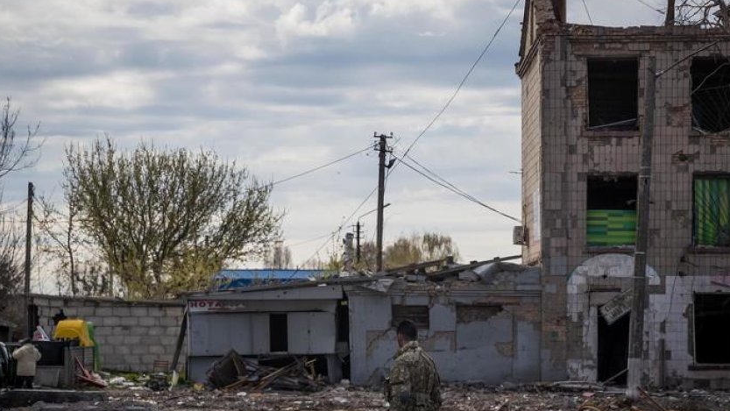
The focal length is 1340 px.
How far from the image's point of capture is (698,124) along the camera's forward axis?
114ft

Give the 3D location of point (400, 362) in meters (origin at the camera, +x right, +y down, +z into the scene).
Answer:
(0.34, 1.51, 12.91)

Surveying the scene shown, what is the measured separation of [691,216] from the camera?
34325 millimetres

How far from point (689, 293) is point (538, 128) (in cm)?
572

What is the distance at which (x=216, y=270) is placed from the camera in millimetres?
50486

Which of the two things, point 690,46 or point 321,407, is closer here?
point 321,407

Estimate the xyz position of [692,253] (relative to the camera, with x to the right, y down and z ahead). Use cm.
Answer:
(837, 123, 3433)

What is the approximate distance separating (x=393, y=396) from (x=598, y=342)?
896 inches

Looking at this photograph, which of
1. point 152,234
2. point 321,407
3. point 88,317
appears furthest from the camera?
point 152,234

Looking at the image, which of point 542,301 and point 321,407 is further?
point 542,301

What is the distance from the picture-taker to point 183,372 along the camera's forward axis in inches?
1424

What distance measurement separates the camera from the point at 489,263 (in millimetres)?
35554

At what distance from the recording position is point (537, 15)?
3540 centimetres

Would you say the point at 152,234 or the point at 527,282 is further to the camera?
the point at 152,234

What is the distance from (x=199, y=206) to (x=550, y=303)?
19.9 metres

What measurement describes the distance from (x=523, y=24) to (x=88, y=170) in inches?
771

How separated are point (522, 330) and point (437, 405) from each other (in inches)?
875

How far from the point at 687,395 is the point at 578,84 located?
28.0 ft

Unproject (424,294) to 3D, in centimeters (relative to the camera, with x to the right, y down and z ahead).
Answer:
(156, 231, 3504)

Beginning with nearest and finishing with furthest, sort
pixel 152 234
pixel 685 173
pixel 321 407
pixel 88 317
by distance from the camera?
pixel 321 407 < pixel 685 173 < pixel 88 317 < pixel 152 234

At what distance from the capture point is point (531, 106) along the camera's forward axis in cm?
3695

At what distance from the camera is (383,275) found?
1400 inches

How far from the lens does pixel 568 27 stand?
34221 millimetres
